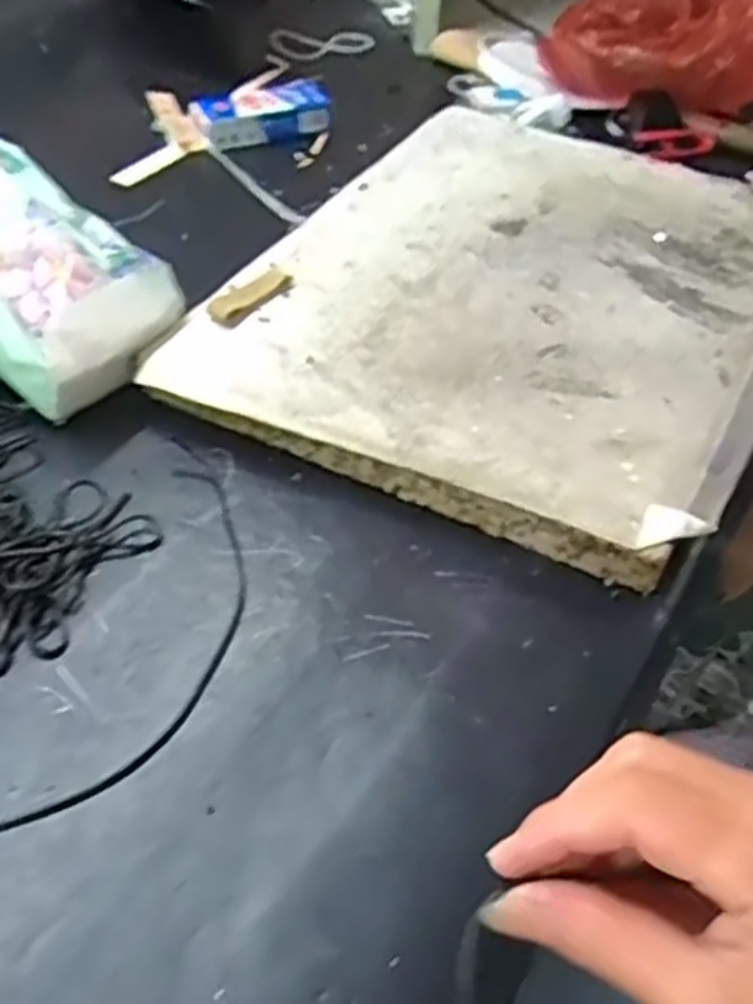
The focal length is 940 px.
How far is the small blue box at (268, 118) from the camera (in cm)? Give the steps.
Endpoints: (200, 128), (330, 101)
Actual size ≈ 10.5 cm
Apparent size = √((330 - 200)² + (128 - 101)²) = 133 px
Distance from the camera = focal length · actual size / apparent size = 940 · 10.5 / 133 = 74.2 cm
